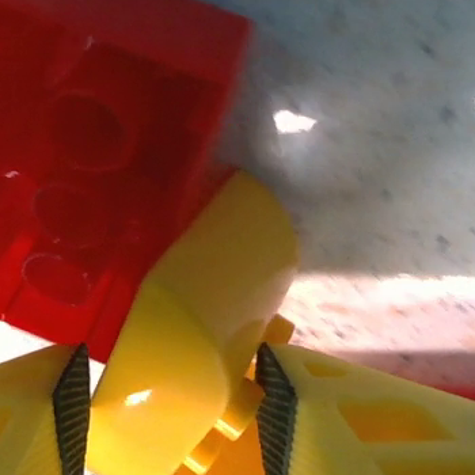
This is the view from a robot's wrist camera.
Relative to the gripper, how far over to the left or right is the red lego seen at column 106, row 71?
0.3 in to the left.
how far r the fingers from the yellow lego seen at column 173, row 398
0.4 in.
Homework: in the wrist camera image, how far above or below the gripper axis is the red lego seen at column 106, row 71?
2.2 in up.
